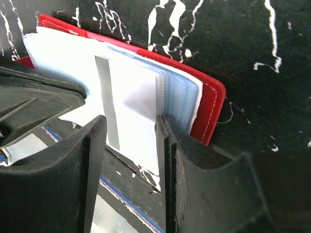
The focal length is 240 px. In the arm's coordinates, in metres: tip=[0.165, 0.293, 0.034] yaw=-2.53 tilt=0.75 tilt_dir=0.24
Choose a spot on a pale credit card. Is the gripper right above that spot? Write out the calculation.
Pale credit card: at (131, 96)
Spot straight below the gripper: (142, 110)
Error right in the image ≈ -0.008 m
Error up in the image ≈ 0.008 m
Image right, in the arm's axes = (cos(yaw), sin(yaw)) = (cos(-2.53), sin(-2.53)) = (-0.819, -0.574)
Image up, in the arm's axes = (-sin(yaw), cos(yaw)) = (0.574, -0.819)
Move = error right * image right + error up * image up = -0.008 * (-0.819, -0.574) + 0.008 * (0.574, -0.819) = (0.011, -0.002) m
New position = tip + move = (0.165, 0.293) + (0.011, -0.002) = (0.176, 0.291) m
Length of the move = sqrt(0.011^2 + (-0.002)^2) = 0.011 m
Lined up (within 0.02 m)? 0.011 < 0.02, so yes
